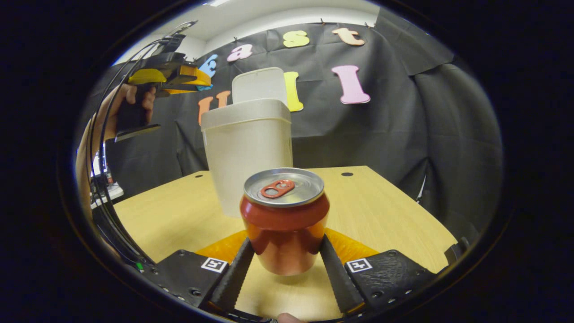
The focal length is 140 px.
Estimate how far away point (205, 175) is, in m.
0.819
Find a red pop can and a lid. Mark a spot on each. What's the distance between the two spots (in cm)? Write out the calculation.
Red pop can: pixel (284, 207), depth ≈ 8.0 cm
Lid: pixel (280, 187), depth ≈ 9.5 cm
Difference across the image ≈ 1.1 cm
Depth difference = 9.5 − 8.0 = 1.5 cm
Distance = √(difference across the image² + depth difference²) = √(1.1² + 1.5²) = 1.9 cm
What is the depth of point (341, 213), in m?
0.314
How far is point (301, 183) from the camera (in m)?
0.100
